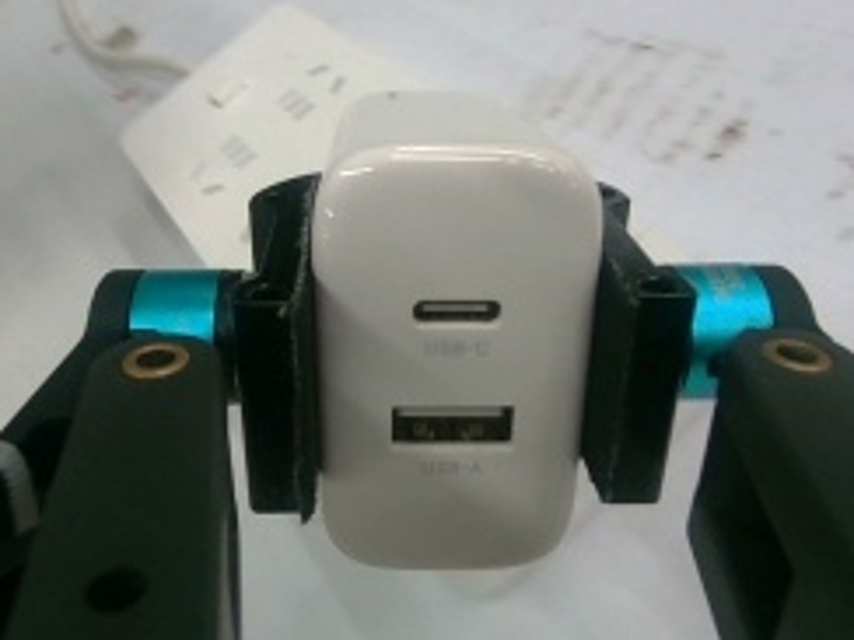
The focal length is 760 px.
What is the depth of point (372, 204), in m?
0.086
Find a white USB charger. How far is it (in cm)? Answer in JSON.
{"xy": [456, 333], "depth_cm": 9.0}
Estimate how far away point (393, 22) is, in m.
0.314
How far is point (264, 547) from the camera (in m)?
0.202
